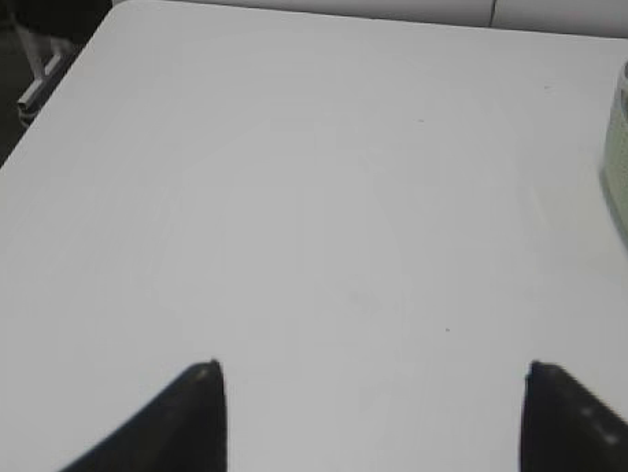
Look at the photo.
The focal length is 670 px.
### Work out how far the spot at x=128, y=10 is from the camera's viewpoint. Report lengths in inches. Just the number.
28.2

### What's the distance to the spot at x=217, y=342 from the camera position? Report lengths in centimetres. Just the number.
41.4

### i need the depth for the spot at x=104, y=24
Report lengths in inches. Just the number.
27.5

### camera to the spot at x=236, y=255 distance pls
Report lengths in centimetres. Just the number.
46.7

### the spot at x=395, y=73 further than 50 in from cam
no

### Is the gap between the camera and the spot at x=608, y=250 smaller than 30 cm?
no

